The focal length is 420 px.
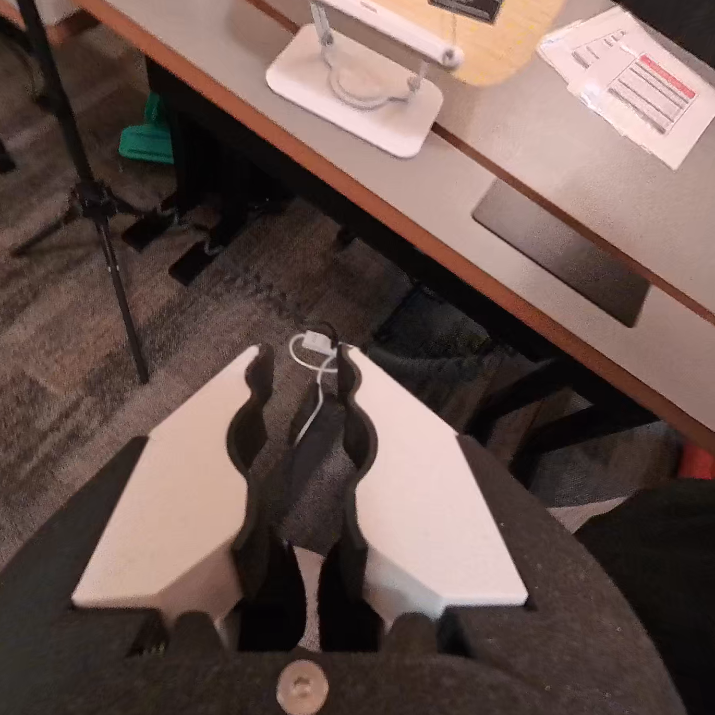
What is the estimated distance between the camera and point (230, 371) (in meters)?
0.115

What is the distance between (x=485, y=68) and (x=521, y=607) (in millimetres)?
557

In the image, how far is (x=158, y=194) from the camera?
139.8 centimetres

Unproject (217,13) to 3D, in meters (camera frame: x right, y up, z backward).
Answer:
(-0.203, 0.474, -0.614)

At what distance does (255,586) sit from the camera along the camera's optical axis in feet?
0.236

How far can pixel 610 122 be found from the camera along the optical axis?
775 mm

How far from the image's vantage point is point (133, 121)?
1.489m

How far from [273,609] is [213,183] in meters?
1.495

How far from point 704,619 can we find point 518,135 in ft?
2.165

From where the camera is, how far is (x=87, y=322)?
1.146m

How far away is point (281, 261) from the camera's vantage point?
1438mm

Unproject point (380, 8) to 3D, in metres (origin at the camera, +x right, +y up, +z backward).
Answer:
(0.016, 0.356, -0.476)

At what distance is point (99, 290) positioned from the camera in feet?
3.930

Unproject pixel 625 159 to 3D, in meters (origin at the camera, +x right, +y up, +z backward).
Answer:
(0.405, 0.301, -0.746)

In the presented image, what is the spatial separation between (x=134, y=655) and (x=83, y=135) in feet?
5.948

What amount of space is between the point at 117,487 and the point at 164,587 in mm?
26

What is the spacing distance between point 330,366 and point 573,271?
0.817m

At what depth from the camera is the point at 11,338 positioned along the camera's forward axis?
106.1 centimetres
